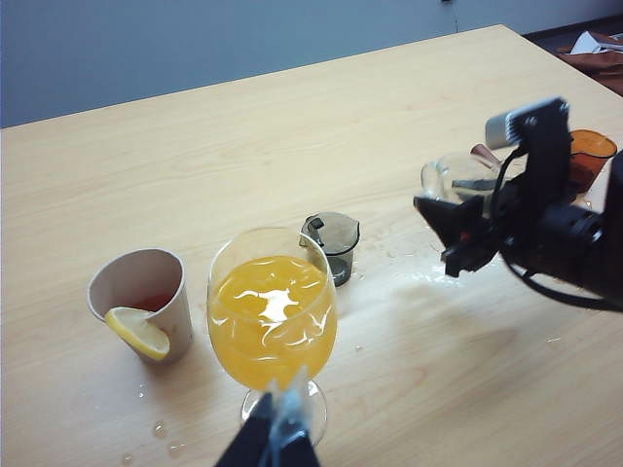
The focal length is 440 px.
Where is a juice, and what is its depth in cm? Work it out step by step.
Pixel: (271, 310)
Edges: (208, 327), (335, 317)
Size in pixels = √((335 - 208)² + (327 - 317)²) = 127 px
Physical size ≈ 7.1 cm
Distance = focal length · physical size / size in pixels = 440 · 7.1 / 127 = 24.6 cm
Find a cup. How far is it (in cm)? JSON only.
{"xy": [143, 279], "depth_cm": 40.1}
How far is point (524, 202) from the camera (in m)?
0.336
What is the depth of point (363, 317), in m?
0.445
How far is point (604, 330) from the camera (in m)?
0.438
